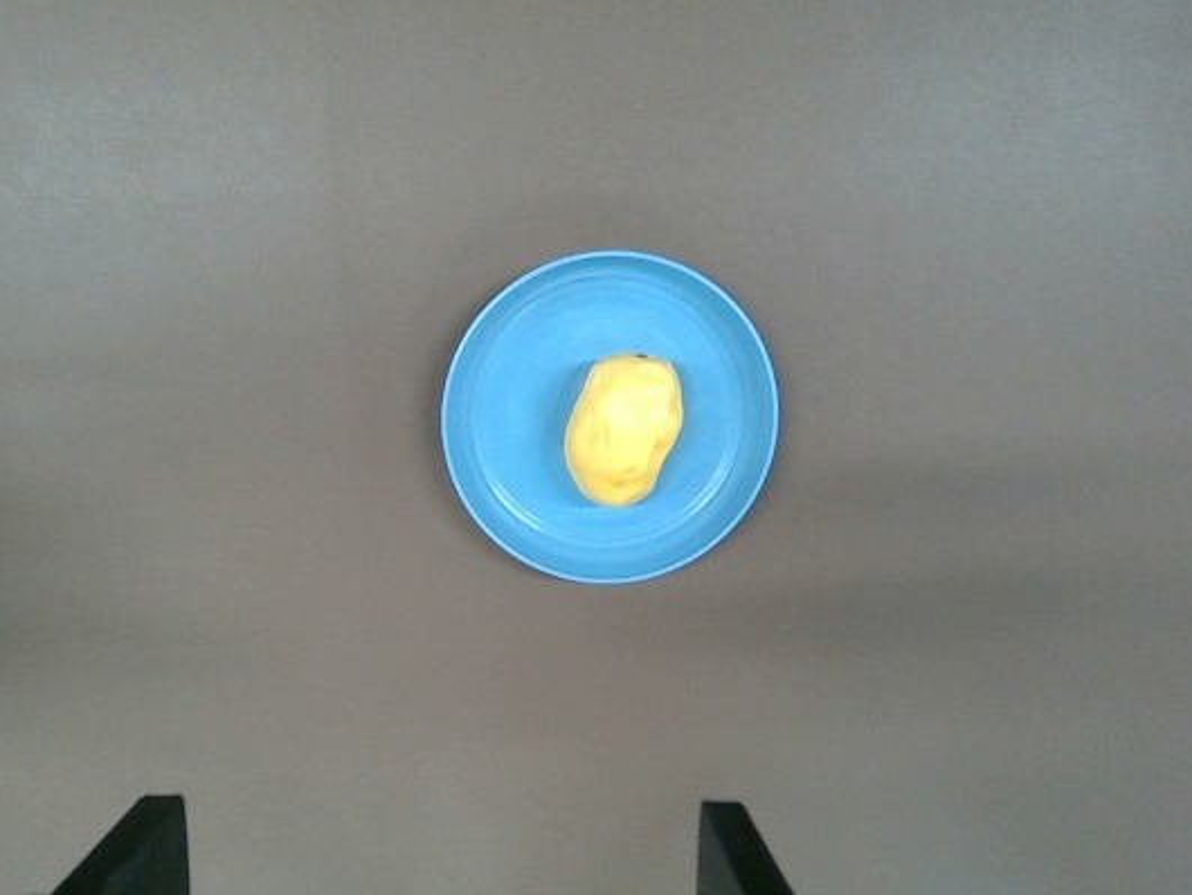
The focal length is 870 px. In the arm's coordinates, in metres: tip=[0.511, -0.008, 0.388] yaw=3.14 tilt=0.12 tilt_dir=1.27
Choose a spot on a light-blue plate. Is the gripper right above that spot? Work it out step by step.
Light-blue plate: pixel (504, 430)
Where the gripper would land: (507, 457)
Gap right in the image ≈ -0.001 m
Gap up in the image ≈ 0.016 m
Image right, in the arm's axes = (cos(yaw), sin(yaw)) = (cos(3.14), sin(3.14)) = (-1.000, 0.002)
Image up, in the arm's axes = (-sin(yaw), cos(yaw)) = (-0.002, -1.000)
Move = gap right × image right + gap up × image up = -0.001 × (-1.000, 0.002) + 0.016 × (-0.002, -1.000) = (0.001, -0.016) m
Target = tip + move = (0.511, -0.008) + (0.001, -0.016) = (0.512, -0.024) m
Length of the move = √(0.001² + (-0.016)²) = 0.016 m
Lined up (within 0.02 m)? 0.016 < 0.02, so yes
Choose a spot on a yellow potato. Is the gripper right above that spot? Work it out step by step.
Yellow potato: pixel (624, 430)
Where the gripper would land: (507, 457)
Gap right in the image ≈ 0.067 m
Gap up in the image ≈ 0.022 m
Image right, in the arm's axes = (cos(yaw), sin(yaw)) = (cos(3.14), sin(3.14)) = (-1.000, 0.002)
Image up, in the arm's axes = (-sin(yaw), cos(yaw)) = (-0.002, -1.000)
Move = gap right × image right + gap up × image up = 0.067 × (-1.000, 0.002) + 0.022 × (-0.002, -1.000) = (-0.067, -0.022) m
Target = tip + move = (0.511, -0.008) + (-0.067, -0.022) = (0.444, -0.030) m
Length of the move = √((-0.067)² + (-0.022)²) = 0.071 m
Lined up (within 0.02 m)? 0.071 ≥ 0.02, so no
